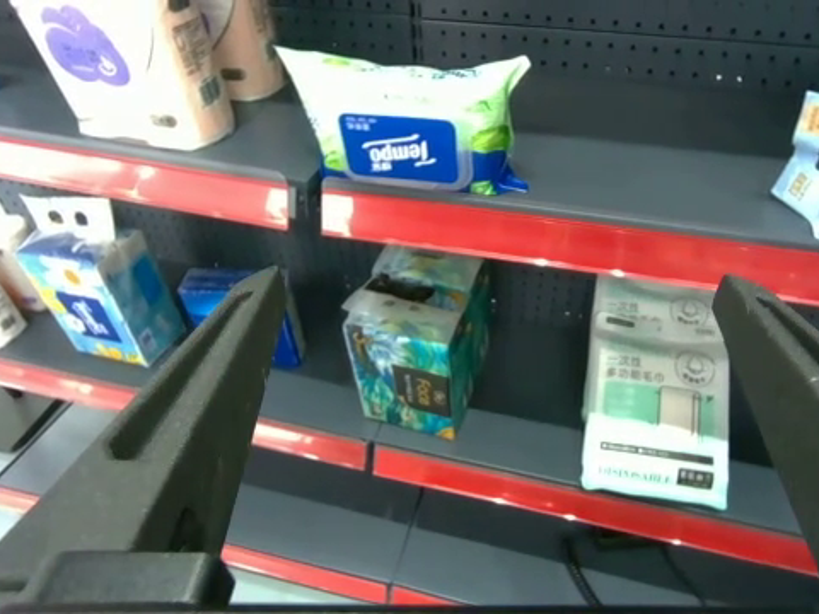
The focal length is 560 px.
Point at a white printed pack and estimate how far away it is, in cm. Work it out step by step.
Pixel: (657, 359)
Endpoints: (586, 391), (727, 395)
Apparent span = √((727 - 586)² + (395 - 391)²) = 141 px
Physical span ≈ 17.1 cm
Distance = focal length · physical span / apparent span = 560 · 17.1 / 141 = 67.9 cm
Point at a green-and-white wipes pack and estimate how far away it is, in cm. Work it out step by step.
Pixel: (412, 121)
Endpoints: (308, 118), (510, 125)
Apparent span = √((510 - 308)² + (125 - 118)²) = 202 px
Physical span ≈ 16.0 cm
Distance = focal length · physical span / apparent span = 560 · 16.0 / 202 = 44.4 cm
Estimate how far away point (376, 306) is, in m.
0.65
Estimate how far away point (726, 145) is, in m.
0.53
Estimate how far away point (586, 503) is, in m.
0.68
